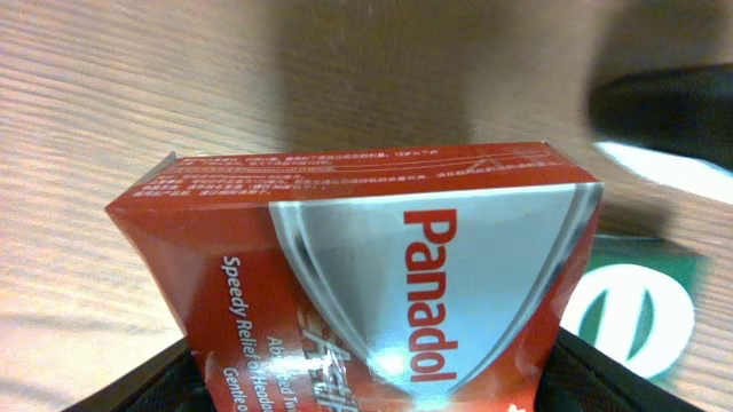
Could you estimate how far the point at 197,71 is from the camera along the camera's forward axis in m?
0.152

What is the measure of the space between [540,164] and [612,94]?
0.120 m

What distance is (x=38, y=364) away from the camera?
0.621 feet

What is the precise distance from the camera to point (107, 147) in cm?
15.9

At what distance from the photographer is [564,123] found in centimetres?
16.0

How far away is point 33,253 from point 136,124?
83mm

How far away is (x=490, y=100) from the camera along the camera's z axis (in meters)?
0.157

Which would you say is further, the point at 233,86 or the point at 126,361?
the point at 126,361

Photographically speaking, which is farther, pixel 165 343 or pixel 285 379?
pixel 165 343

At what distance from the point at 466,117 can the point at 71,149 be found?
6.74 inches

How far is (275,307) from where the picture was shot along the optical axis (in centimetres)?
6.4

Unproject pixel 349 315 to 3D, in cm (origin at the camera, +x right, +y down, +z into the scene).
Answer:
(-0.3, 1.9, 6.4)

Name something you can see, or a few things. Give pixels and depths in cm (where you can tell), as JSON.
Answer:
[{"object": "bottle", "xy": [664, 109]}, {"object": "red Panadol box", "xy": [378, 269], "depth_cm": 6.0}]

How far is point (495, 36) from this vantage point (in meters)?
0.150

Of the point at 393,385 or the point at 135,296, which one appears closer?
the point at 393,385

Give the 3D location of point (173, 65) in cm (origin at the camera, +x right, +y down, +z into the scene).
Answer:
(-8.0, -5.8, 15.1)

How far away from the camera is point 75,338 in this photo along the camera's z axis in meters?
0.185
